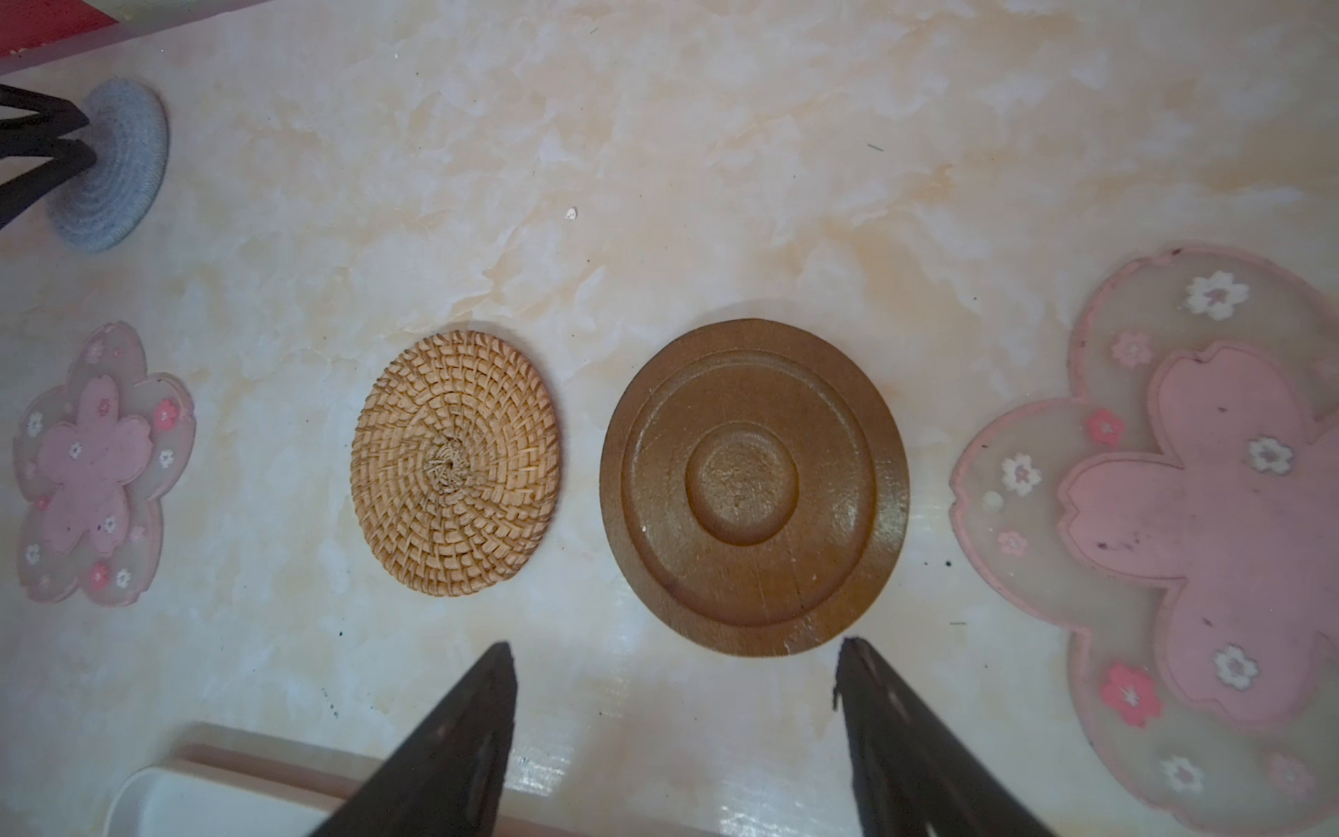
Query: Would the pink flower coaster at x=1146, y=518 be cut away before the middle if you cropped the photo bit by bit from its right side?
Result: yes
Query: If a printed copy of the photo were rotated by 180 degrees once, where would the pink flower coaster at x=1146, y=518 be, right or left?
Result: left
